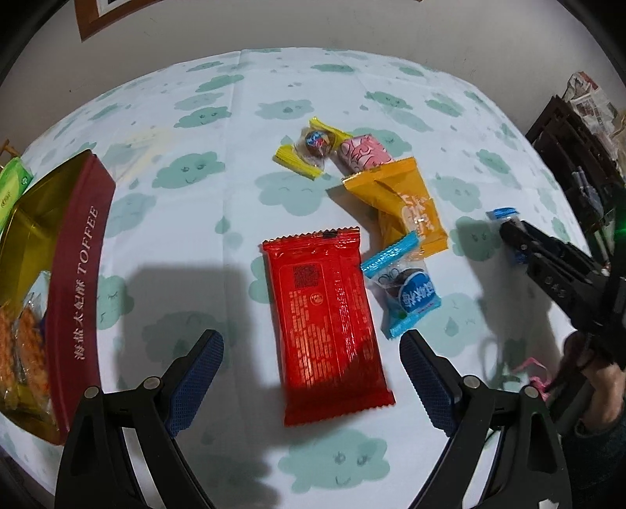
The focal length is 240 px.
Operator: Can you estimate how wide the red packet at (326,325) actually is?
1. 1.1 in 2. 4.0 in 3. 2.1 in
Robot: 3
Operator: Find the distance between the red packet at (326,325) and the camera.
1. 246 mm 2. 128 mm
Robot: 2
